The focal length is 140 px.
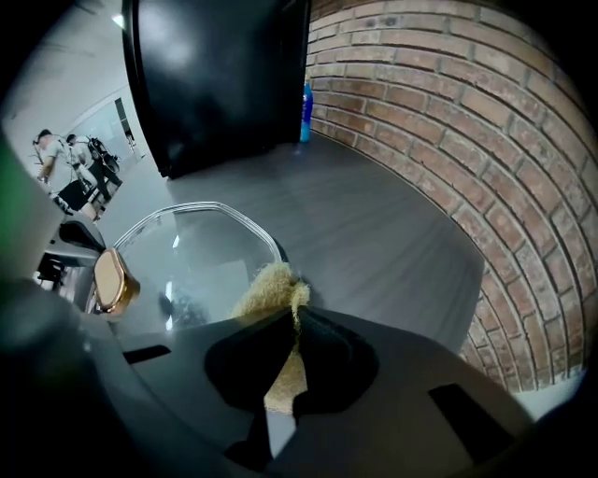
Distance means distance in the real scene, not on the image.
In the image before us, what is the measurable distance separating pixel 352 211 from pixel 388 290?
13.3 cm

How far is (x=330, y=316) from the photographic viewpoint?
84 mm

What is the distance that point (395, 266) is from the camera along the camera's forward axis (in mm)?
163

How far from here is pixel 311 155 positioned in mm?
365

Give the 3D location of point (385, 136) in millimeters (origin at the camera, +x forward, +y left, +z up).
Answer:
(321, -257, 290)

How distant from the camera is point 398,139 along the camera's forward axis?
11.54 inches

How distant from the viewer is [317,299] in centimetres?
13.7

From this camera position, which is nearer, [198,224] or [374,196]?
[198,224]

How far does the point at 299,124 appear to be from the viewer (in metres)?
0.32

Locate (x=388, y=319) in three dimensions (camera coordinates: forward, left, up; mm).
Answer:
(123, -98, -90)

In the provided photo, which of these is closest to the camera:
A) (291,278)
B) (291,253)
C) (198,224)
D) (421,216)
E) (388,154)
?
(291,278)

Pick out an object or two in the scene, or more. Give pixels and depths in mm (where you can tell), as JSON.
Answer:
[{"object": "blue bottle", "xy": [306, 109], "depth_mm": 353}, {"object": "knob", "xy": [111, 279]}]

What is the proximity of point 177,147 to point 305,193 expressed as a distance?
31.0 cm

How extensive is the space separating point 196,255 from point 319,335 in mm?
169

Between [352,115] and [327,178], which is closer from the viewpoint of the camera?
[327,178]

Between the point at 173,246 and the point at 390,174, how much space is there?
51.0 centimetres

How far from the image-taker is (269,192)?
0.24 metres

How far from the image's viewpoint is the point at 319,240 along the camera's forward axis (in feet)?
0.60
